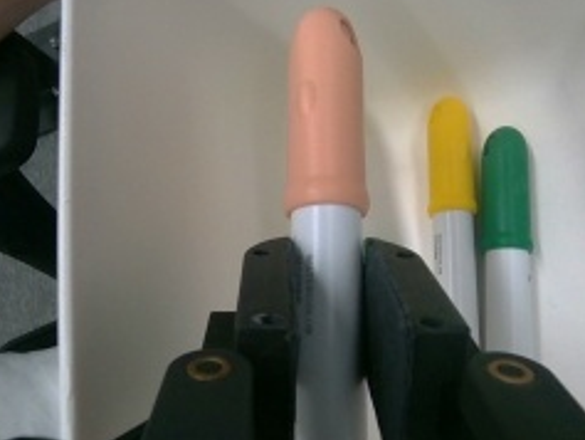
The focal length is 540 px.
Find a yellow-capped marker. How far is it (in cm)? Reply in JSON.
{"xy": [452, 156], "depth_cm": 19.2}
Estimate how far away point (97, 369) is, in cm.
8.3
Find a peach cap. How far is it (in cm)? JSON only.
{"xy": [324, 119], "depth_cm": 10.3}
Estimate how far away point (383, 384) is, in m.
0.083
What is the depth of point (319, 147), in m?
0.101
